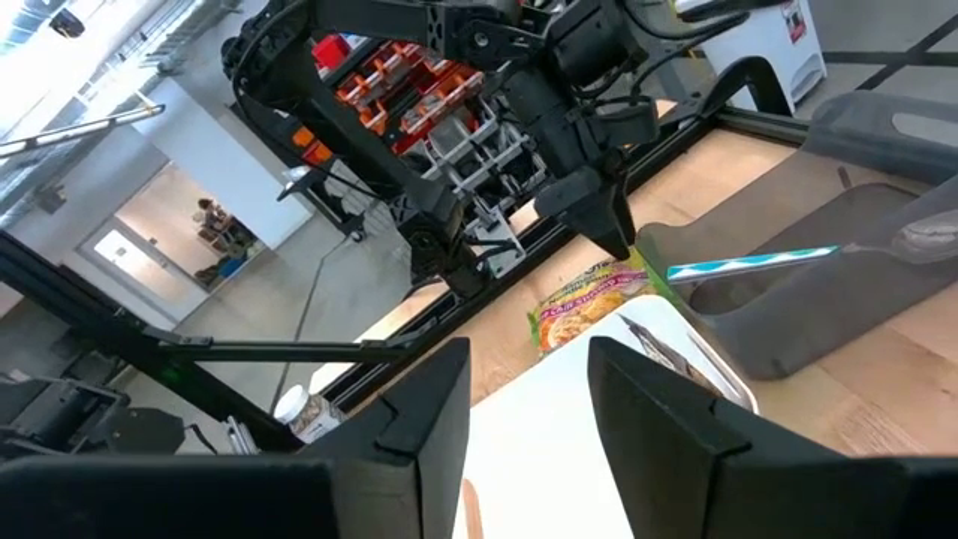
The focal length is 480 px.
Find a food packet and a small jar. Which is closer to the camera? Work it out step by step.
Food packet: pixel (614, 282), depth ≈ 45.6 cm
Small jar: pixel (304, 412), depth ≈ 54.8 cm
Comparison: 45.6 < 54.8
Closer: food packet
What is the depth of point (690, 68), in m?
2.628
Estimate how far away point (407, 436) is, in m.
0.062
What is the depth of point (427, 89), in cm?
211.2
